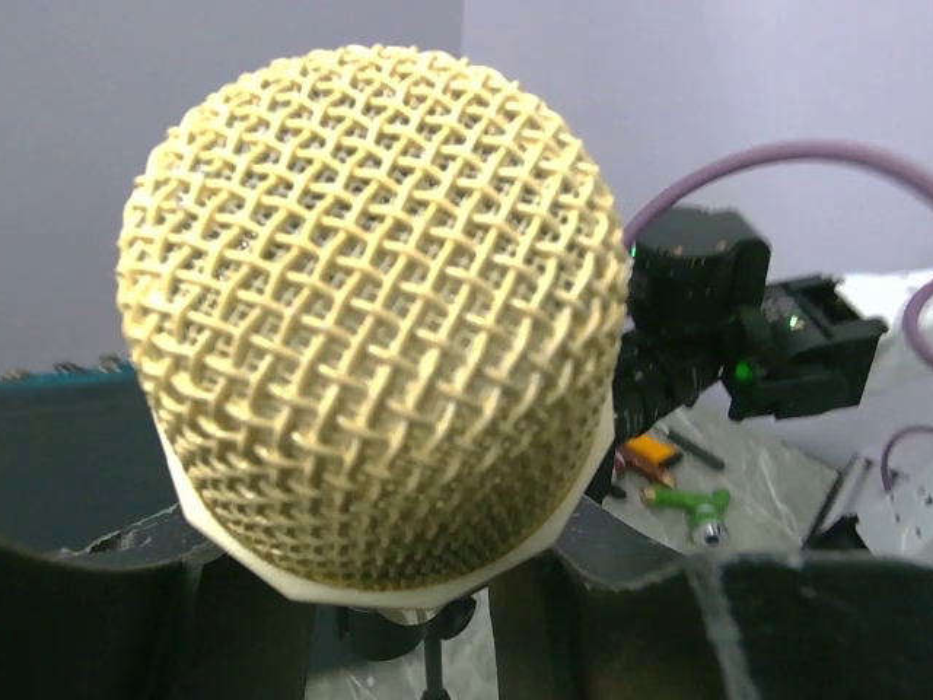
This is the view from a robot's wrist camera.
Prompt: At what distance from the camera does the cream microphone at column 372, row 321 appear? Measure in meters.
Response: It's 0.059 m away.

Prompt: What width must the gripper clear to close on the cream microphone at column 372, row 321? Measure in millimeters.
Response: Roughly 52 mm.

